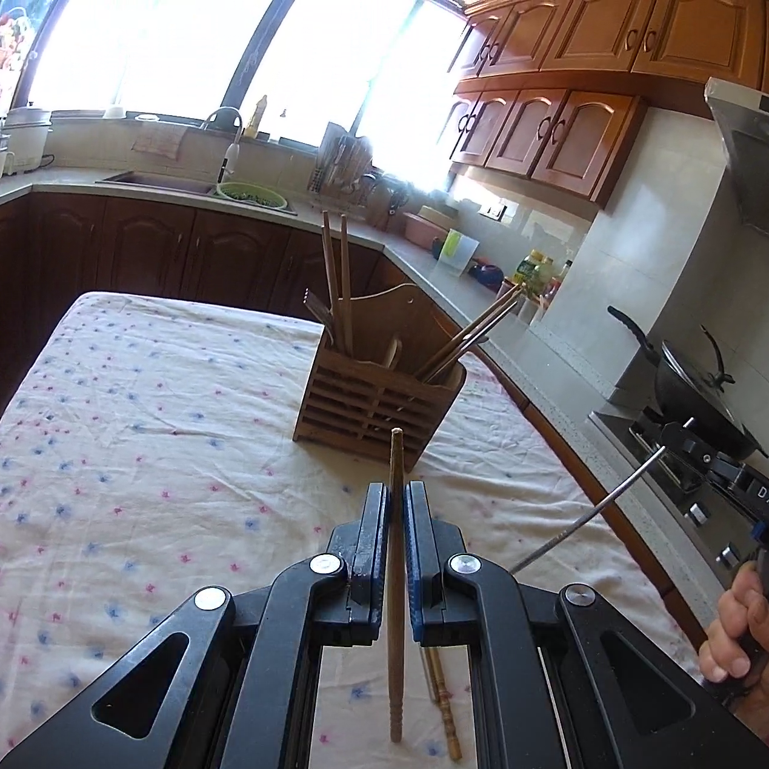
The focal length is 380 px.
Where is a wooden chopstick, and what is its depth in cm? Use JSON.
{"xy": [394, 616], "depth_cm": 10.4}
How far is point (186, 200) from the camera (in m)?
0.985
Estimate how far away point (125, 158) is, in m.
1.113
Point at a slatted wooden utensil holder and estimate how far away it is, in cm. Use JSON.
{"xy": [354, 400], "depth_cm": 37.0}
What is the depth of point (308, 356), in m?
0.543
